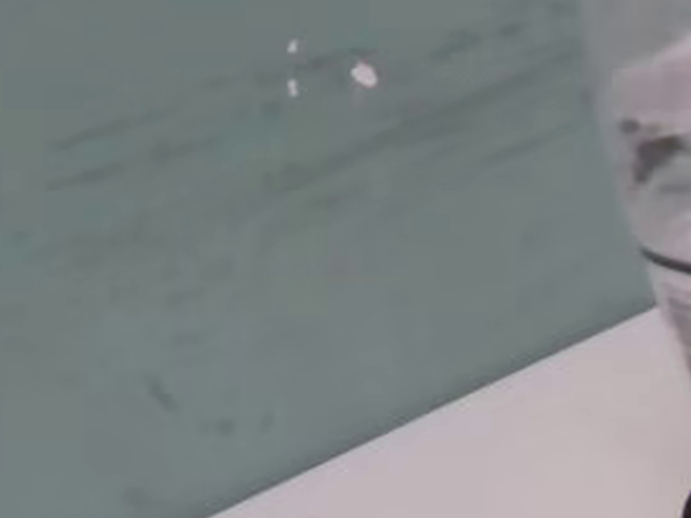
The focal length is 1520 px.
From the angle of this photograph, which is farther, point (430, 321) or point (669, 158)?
point (430, 321)

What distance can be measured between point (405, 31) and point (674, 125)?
0.30 metres

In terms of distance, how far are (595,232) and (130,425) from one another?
18.7 cm

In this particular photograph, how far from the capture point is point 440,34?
53.6cm

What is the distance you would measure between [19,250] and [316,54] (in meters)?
0.12

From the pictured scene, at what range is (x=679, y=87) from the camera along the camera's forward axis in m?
0.24

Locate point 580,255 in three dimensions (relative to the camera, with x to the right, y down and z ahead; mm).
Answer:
(87, -2, 571)

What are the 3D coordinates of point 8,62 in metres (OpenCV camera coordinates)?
(-0.107, -0.063, 0.480)

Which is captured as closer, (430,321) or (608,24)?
(608,24)

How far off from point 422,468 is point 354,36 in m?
0.15

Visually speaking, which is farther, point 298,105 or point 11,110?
point 298,105

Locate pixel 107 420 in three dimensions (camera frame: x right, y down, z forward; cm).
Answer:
(-8.0, 5.4, 51.1)

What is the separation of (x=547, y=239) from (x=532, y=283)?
0.055ft

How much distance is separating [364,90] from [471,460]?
13.1cm

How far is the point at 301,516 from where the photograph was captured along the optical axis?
1.658 feet

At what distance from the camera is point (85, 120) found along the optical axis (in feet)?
1.62

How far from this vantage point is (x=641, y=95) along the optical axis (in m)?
0.25

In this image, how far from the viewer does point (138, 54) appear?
1.627 ft

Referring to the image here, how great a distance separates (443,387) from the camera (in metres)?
0.56

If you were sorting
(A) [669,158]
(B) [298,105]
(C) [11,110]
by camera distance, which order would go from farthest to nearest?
1. (B) [298,105]
2. (C) [11,110]
3. (A) [669,158]

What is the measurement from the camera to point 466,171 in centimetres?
54.7

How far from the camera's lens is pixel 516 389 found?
1.802 feet

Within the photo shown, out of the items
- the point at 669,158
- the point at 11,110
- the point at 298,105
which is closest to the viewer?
the point at 669,158
